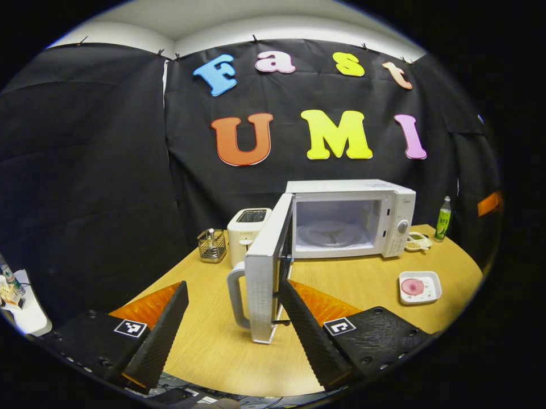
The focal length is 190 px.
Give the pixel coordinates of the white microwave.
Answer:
[348,218]

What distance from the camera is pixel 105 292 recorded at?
45.9 centimetres

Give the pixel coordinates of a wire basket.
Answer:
(211, 245)

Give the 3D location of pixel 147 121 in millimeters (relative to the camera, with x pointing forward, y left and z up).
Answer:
(623, 570, 463)

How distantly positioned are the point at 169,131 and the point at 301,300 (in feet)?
3.266

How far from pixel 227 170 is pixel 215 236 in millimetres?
382

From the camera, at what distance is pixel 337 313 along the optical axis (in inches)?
3.50

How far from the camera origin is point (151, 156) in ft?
2.214

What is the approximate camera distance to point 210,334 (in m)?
0.253

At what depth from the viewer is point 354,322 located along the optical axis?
0.232ft

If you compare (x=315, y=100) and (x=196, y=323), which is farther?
(x=315, y=100)

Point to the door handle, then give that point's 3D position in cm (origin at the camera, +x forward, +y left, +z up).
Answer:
[235, 295], at (22.1, 4.7, -14.5)

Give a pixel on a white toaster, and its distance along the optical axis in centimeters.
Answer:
(248, 224), 47.8 centimeters

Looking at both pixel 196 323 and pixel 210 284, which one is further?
pixel 210 284

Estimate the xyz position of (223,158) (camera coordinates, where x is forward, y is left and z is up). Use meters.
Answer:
(0.813, 0.227, 0.252)

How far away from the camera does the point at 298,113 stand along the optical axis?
30.34 inches

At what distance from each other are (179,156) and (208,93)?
425 mm

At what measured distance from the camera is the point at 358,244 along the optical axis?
0.537 meters

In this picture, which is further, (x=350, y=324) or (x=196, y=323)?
(x=196, y=323)

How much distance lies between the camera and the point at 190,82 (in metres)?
0.718

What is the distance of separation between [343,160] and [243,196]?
0.518m
